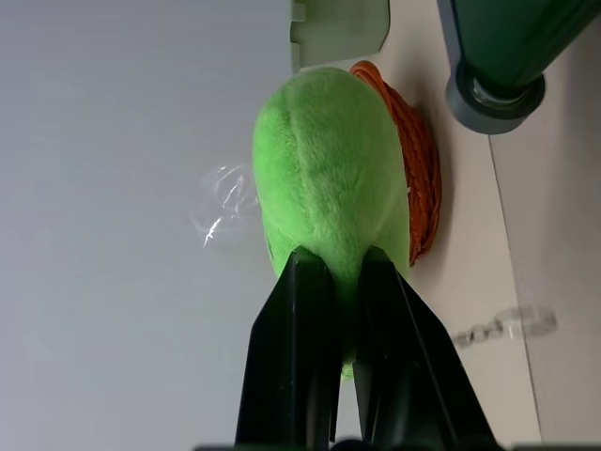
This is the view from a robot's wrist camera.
At what distance from the camera does the toy at pixel (328, 179) appear?
[A] 7.6 centimeters
[B] 2.0 centimeters
[C] 3.9 centimeters
[D] 1.0 centimeters
A
What is the distance between the camera and the surface at (528, 354)?
[A] 5.7 centimeters
[B] 9.1 centimeters
[C] 23.0 centimeters
[D] 14.4 centimeters
C
In terms of depth, which comes first from the camera: the surface at (318, 193) or the surface at (466, 87)?
[A] the surface at (318, 193)
[B] the surface at (466, 87)
A
What's the depth of the surface at (415, 189) in this frame?
[A] 33.6 centimeters
[B] 11.4 centimeters
[C] 6.7 centimeters
[D] 19.6 centimeters
A
Of the surface at (473, 85) and the surface at (517, 219), which is a longer way from the camera?
[A] the surface at (473, 85)
[B] the surface at (517, 219)
B
What is the depth value of the surface at (428, 241)?
[A] 67.9 centimeters
[B] 9.7 centimeters
[C] 35.5 centimeters
[D] 18.6 centimeters
C
If you measured straight from the toy at pixel (328, 179) to the surface at (473, 85) with a ruler, what would you get?
[A] 19.3 centimeters
[B] 11.5 centimeters
B
